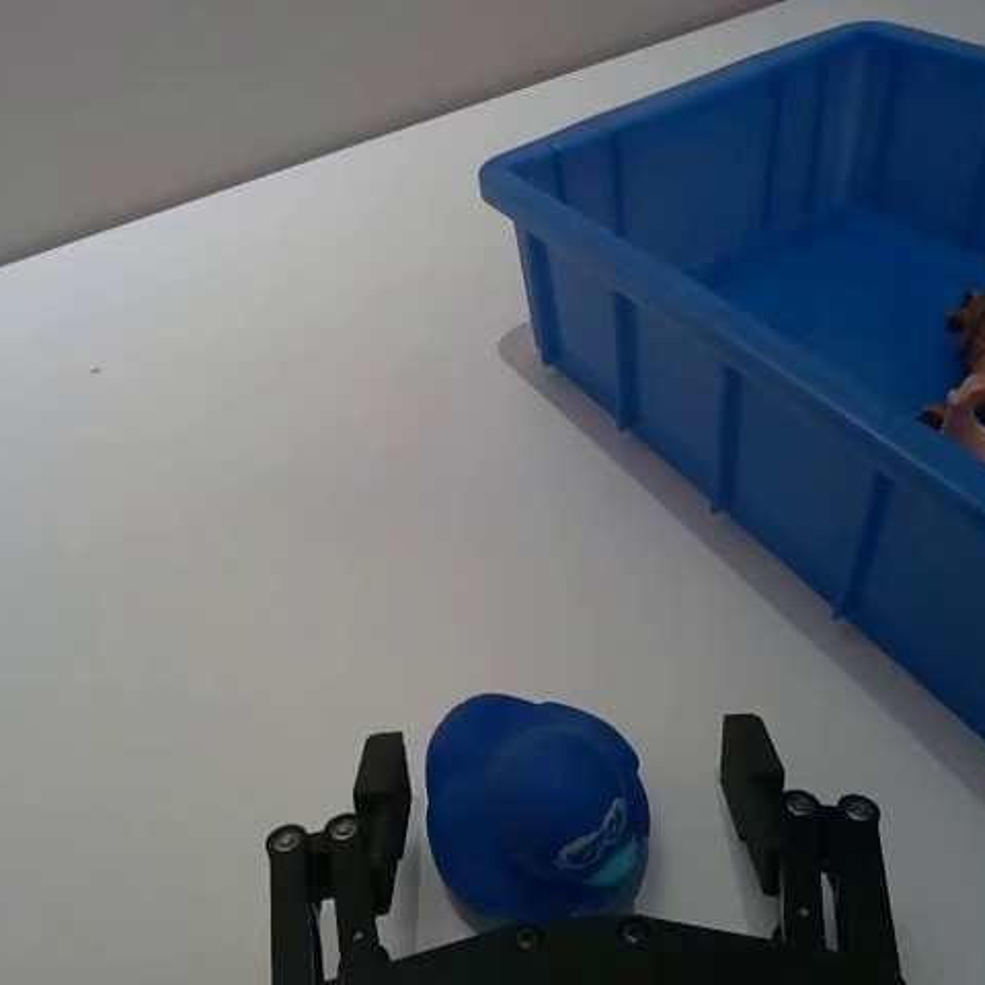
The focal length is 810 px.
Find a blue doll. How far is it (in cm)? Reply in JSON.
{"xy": [538, 807], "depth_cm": 14.2}
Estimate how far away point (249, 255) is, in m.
0.387
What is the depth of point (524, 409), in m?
0.281
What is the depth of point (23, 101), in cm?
39.0
